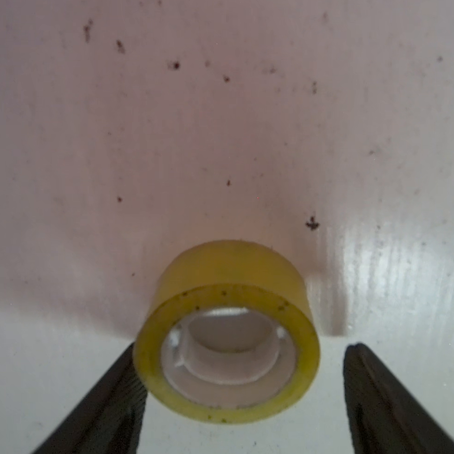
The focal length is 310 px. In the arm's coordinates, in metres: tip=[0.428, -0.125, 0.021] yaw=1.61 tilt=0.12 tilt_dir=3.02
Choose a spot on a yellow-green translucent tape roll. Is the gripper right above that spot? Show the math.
Yellow-green translucent tape roll: at (226, 353)
Going straight down, the gripper lands at: (243, 363)
Error right in the image ≈ -0.005 m
Error up in the image ≈ -0.002 m
Image right, in the arm's axes = (cos(yaw), sin(yaw)) = (cos(1.61), sin(1.61)) = (-0.039, 0.999)
Image up, in the arm's axes = (-sin(yaw), cos(yaw)) = (-0.999, -0.039)
Move = error right × image right + error up × image up = -0.005 × (-0.039, 0.999) + (-0.002) × (-0.999, -0.039) = (0.002, -0.005) m
Target = tip + move = (0.428, -0.125) + (0.002, -0.005) = (0.430, -0.130) m
Length of the move = √(0.002² + (-0.005)²) = 0.005 m
Lined up (within 0.02 m)? 0.005 < 0.02, so yes
